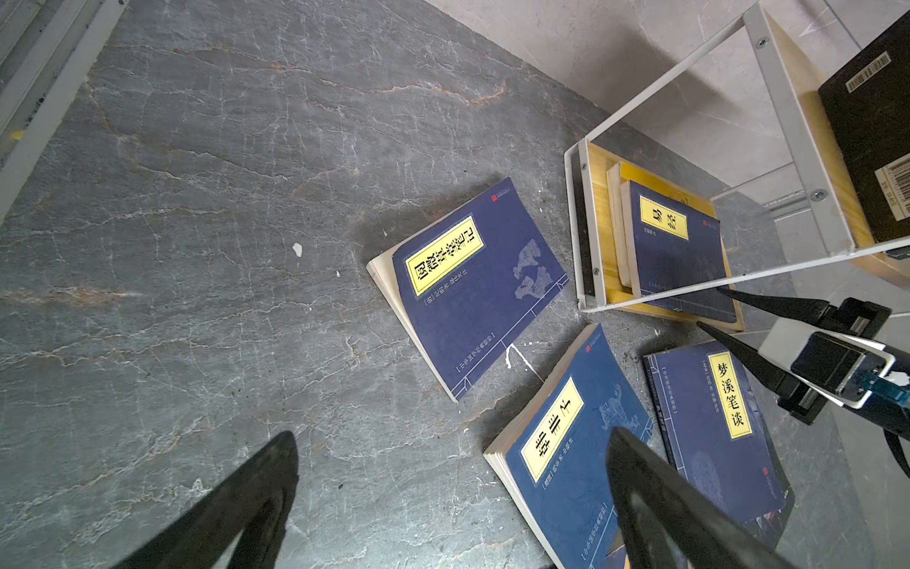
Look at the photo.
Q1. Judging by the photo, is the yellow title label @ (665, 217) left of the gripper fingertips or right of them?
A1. right

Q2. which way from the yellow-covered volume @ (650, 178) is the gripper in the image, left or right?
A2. left

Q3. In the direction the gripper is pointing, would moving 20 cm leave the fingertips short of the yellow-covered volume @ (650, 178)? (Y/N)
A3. Y

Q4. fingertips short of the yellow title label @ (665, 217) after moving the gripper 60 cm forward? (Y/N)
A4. N

